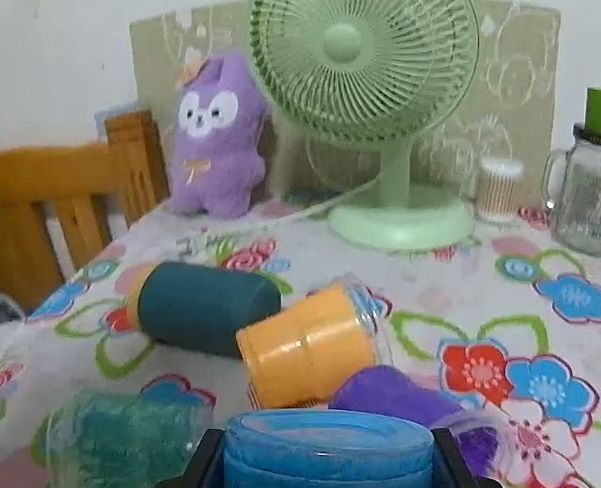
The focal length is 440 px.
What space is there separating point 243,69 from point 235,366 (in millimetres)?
406

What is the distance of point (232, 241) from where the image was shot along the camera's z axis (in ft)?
1.68

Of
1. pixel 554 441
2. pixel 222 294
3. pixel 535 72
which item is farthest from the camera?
pixel 535 72

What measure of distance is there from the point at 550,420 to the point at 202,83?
55.1cm

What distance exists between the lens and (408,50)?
1.100ft

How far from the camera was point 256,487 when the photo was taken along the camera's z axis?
3.21 inches

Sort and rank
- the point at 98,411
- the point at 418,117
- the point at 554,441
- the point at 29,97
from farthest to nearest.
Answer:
the point at 29,97
the point at 418,117
the point at 554,441
the point at 98,411

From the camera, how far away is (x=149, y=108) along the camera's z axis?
65.2cm

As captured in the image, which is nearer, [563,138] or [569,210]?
[569,210]

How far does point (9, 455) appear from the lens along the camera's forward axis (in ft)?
0.79

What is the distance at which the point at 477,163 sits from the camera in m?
0.57

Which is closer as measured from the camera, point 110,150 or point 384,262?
point 384,262

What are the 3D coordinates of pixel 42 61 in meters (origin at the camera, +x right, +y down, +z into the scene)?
(-0.457, -0.347, 0.652)

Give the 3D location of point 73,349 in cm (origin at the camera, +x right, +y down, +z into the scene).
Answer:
(-20.3, 8.5, 34.8)

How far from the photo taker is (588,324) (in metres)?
0.32

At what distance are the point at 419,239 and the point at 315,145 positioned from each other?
23.6 centimetres

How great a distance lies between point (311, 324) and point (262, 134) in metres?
0.43

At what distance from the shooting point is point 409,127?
1.282 ft

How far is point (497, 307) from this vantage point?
0.36 metres

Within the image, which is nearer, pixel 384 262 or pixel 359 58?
pixel 359 58

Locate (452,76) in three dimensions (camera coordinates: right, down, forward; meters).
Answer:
(0.126, -0.149, 0.347)

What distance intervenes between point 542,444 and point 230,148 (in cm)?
47.3

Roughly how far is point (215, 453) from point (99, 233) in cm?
73.0
